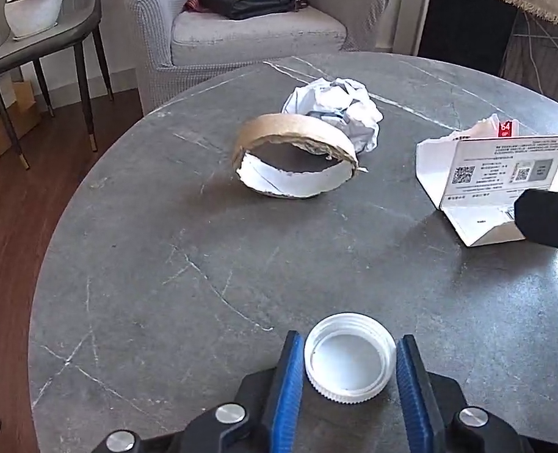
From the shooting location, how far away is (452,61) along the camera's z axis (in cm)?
137.0

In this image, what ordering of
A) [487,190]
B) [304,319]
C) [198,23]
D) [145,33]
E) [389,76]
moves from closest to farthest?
1. [304,319]
2. [487,190]
3. [389,76]
4. [145,33]
5. [198,23]

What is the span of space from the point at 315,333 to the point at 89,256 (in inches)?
4.45

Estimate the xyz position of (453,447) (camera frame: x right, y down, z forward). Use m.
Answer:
(0.035, 0.046, 0.062)

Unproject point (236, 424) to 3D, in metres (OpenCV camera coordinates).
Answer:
(-0.011, 0.043, 0.074)

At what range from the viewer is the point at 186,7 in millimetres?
1103

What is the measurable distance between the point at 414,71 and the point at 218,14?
0.933 metres

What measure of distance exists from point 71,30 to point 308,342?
3.906 feet

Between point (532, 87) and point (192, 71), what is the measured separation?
1365 millimetres

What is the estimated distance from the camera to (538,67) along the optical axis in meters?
1.210

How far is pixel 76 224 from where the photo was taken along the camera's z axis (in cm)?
17.7

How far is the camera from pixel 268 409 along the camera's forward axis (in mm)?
80

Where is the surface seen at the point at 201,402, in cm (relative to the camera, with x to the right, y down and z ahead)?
(-2.8, 5.8, 11.6)

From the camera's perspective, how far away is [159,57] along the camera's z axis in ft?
2.828

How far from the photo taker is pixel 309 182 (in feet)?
0.628

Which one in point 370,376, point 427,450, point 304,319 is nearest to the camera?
point 427,450

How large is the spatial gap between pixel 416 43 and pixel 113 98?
1277mm

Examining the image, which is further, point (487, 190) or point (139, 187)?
point (139, 187)

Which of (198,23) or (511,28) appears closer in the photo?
(198,23)

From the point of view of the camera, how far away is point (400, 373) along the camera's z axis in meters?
0.101

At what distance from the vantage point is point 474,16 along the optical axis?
3.975 feet

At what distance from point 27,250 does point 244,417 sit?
1056 millimetres

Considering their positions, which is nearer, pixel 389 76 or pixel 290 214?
pixel 290 214
